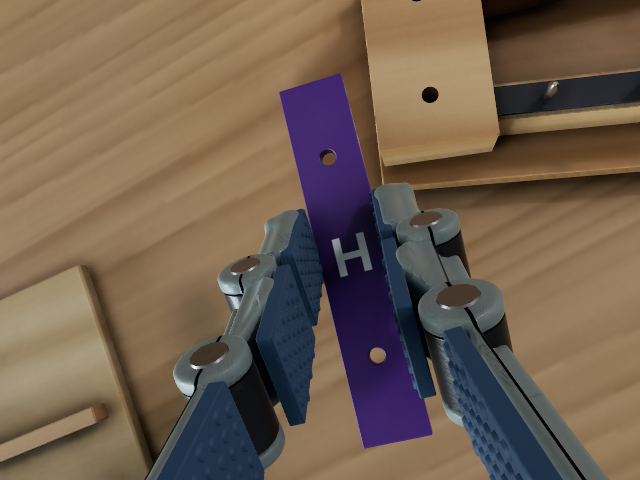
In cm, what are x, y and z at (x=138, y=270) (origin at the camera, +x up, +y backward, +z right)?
(-1.6, -30.3, -9.5)

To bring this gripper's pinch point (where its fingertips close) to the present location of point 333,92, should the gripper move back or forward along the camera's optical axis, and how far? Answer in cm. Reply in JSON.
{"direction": "forward", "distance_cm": 2.4}

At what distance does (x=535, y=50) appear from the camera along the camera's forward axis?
26.1cm

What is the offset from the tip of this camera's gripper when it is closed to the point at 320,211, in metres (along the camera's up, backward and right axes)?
(0.015, -0.021, -0.008)

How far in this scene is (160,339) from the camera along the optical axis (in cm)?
29.8

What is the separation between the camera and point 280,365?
122 mm

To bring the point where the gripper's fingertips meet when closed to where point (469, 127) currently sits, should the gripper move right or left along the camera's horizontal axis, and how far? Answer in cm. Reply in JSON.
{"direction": "right", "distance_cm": 5.2}

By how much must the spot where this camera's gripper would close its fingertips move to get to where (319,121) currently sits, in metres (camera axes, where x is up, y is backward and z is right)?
(0.045, -0.024, -0.008)

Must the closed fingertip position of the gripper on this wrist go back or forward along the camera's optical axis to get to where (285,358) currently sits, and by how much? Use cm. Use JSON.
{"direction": "back", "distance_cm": 4.7}

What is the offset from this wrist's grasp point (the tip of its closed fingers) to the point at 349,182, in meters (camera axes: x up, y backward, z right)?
(0.025, -0.020, 0.002)

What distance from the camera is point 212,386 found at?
0.108 metres

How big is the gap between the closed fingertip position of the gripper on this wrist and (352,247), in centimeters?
1.8

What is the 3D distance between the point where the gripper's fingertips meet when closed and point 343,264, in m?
0.018

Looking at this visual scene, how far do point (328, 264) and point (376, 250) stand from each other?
16mm

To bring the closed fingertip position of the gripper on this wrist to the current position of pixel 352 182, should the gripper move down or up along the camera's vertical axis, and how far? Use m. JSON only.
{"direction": "up", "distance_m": 0.025}

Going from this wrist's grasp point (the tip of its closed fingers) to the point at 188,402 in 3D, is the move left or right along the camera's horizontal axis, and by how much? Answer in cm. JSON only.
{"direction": "left", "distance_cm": 3.2}

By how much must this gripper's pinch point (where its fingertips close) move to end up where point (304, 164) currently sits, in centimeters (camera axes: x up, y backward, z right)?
(3.1, -2.3, -1.3)

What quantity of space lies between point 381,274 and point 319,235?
0.078 ft

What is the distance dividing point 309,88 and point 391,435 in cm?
11.5

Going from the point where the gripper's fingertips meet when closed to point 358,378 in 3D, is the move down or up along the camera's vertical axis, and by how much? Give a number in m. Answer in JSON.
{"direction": "down", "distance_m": 0.038}
